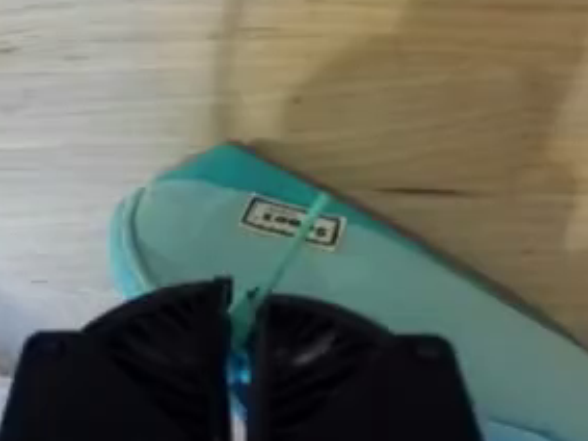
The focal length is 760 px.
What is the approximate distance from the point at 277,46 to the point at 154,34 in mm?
48

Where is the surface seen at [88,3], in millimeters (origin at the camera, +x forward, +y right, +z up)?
(292, -80, 85)

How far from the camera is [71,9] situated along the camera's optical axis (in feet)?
0.963

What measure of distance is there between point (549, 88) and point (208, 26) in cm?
12.6

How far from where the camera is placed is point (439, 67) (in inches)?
11.09

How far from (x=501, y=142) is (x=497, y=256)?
4.3cm

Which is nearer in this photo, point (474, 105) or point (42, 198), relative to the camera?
point (474, 105)

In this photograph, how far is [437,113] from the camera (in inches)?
11.25

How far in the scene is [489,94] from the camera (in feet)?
0.924

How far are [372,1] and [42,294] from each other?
184 millimetres

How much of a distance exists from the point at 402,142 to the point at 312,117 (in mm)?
35

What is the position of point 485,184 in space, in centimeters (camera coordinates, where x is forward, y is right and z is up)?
(28.9, 7.0, 1.3)

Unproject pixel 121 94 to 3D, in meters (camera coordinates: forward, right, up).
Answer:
(0.299, -0.069, 0.050)

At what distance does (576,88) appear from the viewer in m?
0.277

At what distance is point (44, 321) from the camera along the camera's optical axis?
1.079 ft

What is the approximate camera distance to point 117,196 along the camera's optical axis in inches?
12.18

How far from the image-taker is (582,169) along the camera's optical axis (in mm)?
283

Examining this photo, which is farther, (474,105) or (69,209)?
(69,209)

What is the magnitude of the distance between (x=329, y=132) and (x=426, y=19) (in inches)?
2.09

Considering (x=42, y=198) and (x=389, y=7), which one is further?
(x=42, y=198)

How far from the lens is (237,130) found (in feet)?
0.974
